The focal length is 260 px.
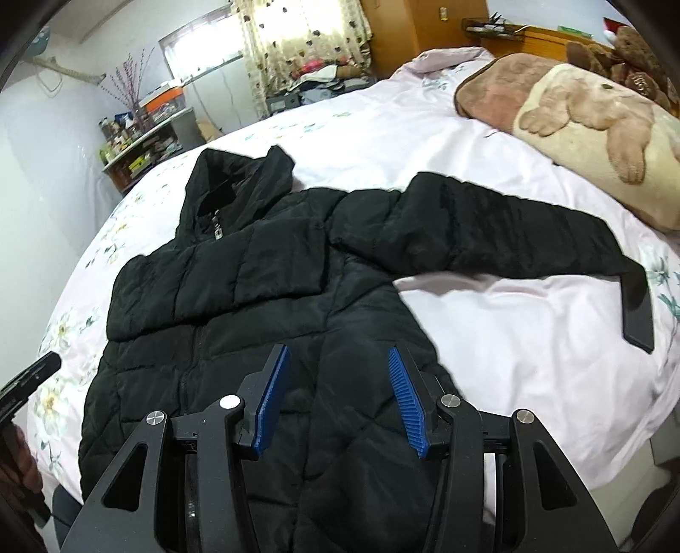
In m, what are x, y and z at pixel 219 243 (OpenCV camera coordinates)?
(-0.171, -0.060, 0.348)

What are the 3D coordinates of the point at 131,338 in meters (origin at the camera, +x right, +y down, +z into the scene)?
(-0.309, 0.080, 0.296)

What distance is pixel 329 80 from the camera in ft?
4.318

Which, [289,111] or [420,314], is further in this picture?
[289,111]

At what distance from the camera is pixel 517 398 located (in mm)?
176

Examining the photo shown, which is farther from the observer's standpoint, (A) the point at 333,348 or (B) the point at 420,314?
(B) the point at 420,314

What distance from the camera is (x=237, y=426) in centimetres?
6.5

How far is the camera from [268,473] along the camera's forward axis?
0.536 feet

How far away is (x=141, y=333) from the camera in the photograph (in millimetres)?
295

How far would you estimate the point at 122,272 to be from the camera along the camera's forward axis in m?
0.367

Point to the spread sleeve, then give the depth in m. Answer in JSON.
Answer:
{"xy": [502, 229], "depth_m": 0.270}

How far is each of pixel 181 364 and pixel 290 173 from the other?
0.351 metres

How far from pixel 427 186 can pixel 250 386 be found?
31.6 cm

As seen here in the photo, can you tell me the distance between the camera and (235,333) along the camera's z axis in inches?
10.43

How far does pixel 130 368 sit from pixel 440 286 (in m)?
0.419

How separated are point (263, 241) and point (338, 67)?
5.533 feet

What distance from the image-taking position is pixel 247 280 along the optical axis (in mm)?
298

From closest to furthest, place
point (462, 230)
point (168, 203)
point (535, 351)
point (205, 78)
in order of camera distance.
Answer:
1. point (535, 351)
2. point (462, 230)
3. point (168, 203)
4. point (205, 78)

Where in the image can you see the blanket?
[595,127]
